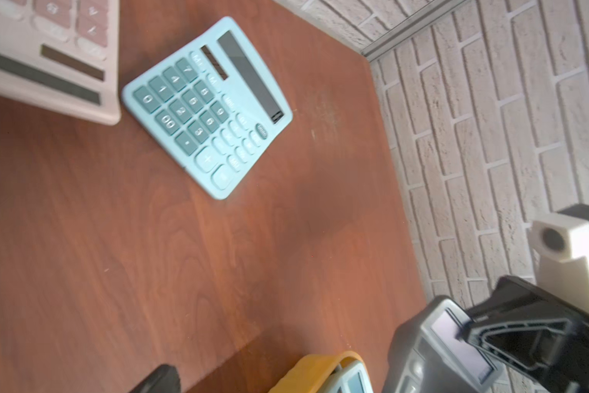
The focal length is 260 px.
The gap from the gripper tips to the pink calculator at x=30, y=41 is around 24.3 centimetres.
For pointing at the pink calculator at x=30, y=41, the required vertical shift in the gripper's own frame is up.
